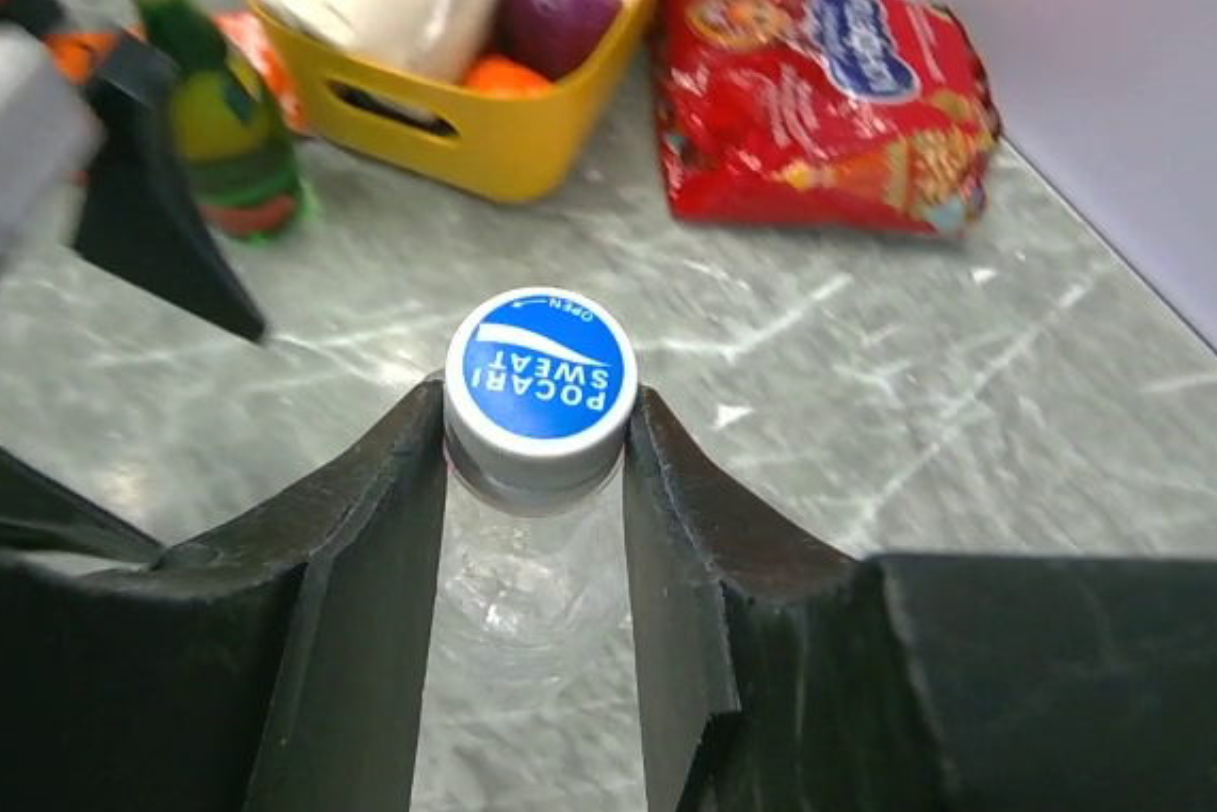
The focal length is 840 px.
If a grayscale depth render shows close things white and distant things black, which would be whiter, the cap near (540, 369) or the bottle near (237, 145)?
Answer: the cap
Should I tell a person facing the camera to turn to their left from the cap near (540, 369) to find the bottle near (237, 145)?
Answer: no
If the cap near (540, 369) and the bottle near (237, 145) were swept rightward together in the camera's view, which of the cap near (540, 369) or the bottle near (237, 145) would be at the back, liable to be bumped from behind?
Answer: the bottle
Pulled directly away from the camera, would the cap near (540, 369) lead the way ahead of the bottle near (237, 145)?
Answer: no
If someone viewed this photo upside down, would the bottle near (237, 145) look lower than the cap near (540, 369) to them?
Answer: yes
